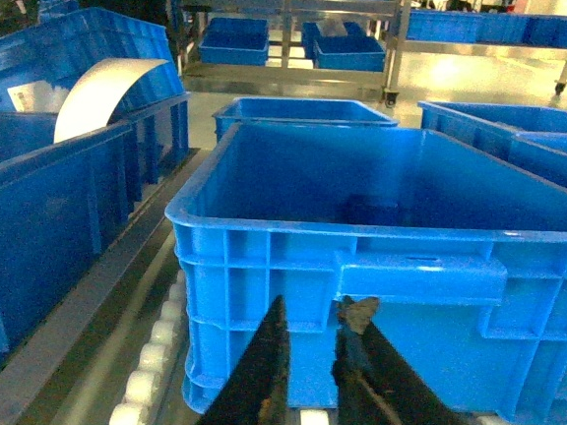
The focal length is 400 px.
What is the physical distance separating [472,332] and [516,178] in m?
0.200

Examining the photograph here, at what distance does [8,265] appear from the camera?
336mm

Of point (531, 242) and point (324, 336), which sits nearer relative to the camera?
point (531, 242)

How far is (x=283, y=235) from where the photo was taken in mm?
242

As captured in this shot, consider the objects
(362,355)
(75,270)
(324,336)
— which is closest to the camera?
(362,355)

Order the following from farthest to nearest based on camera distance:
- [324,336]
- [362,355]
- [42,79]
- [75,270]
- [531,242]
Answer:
[42,79]
[75,270]
[324,336]
[531,242]
[362,355]

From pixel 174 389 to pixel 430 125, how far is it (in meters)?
0.852

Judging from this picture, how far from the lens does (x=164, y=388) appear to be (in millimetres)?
349

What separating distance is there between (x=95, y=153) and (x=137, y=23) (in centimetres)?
40.5

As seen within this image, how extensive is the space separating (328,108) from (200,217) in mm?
826

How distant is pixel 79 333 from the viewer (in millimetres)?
358

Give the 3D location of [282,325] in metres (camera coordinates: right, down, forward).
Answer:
(0.000, 0.025, 0.089)

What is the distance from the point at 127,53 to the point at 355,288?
64.4 centimetres

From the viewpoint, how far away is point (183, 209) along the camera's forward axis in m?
0.259

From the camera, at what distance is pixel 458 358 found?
28.3 cm

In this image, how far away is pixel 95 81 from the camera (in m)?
0.571

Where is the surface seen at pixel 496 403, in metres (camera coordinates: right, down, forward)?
(0.164, 0.148, 0.302)

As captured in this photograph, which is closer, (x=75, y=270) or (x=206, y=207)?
(x=206, y=207)

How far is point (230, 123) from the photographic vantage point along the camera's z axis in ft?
2.176

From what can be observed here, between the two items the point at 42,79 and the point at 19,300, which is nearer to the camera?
the point at 19,300

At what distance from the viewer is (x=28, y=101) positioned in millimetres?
643

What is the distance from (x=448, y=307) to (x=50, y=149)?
1.262 feet

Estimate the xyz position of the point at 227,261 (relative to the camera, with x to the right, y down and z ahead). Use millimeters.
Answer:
(-35, 30, 246)
